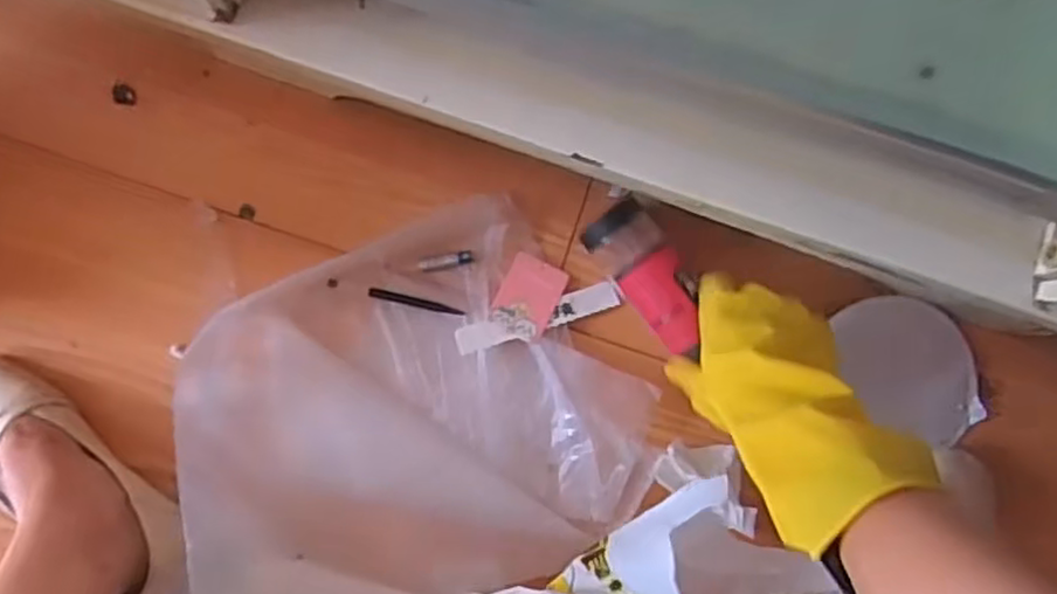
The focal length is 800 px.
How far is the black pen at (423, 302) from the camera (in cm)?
62.9
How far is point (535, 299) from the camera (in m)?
0.62
